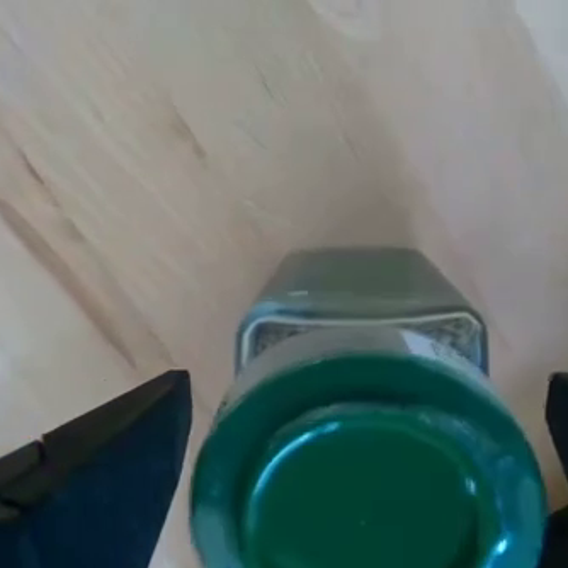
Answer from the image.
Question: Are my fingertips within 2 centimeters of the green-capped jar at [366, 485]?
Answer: No

